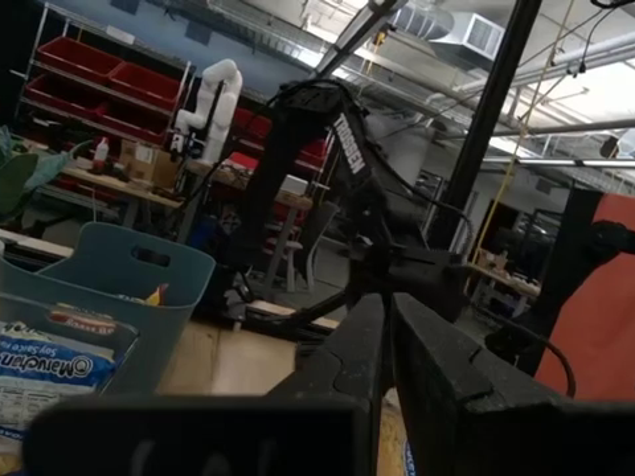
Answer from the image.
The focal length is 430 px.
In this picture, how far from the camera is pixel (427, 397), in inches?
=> 2.9 in
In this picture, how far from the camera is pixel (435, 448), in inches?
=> 2.7 in
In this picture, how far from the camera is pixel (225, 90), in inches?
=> 87.6 in
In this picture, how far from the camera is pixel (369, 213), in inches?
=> 18.2 in
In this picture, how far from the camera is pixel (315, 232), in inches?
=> 113.0 in
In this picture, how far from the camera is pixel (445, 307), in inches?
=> 16.1 in
